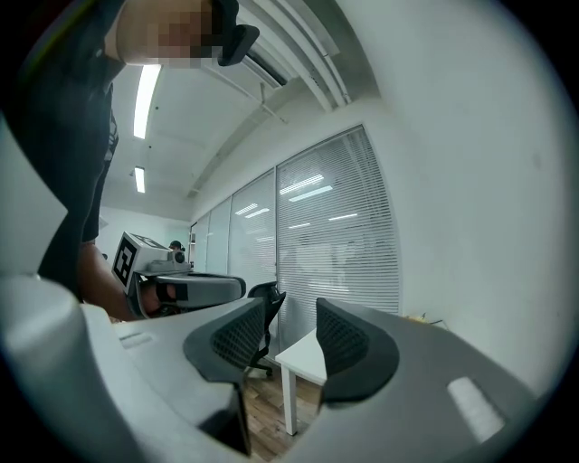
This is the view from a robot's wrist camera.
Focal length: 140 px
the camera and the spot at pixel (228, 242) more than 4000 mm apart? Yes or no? no
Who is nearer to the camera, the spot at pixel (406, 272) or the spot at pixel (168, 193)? the spot at pixel (406, 272)
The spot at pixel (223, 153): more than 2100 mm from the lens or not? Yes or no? yes
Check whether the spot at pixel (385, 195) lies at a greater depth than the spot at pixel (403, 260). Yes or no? yes
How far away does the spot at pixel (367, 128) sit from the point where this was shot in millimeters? roughly 997 mm
